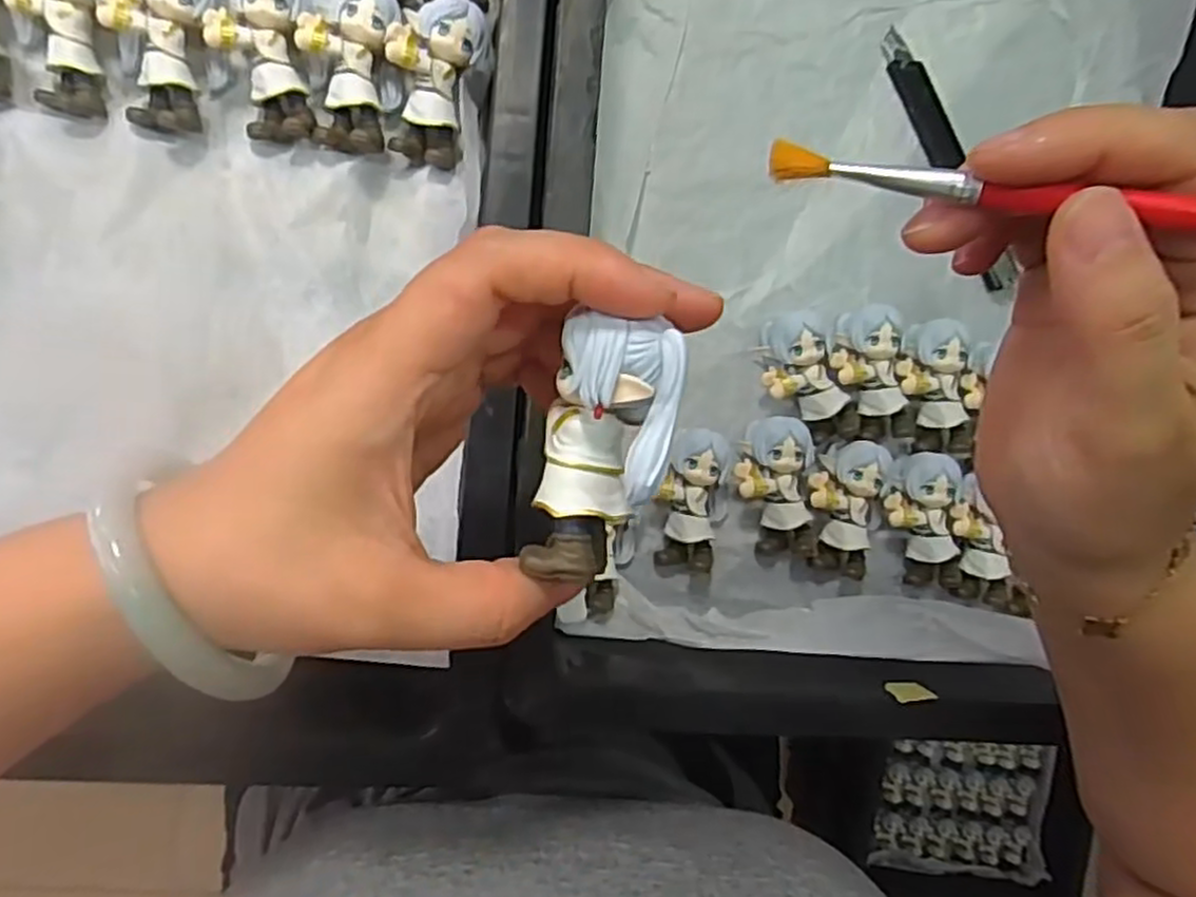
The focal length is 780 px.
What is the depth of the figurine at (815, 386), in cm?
36.0
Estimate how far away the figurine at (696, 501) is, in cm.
35.5
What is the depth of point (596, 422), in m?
0.160
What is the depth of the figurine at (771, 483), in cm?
35.9
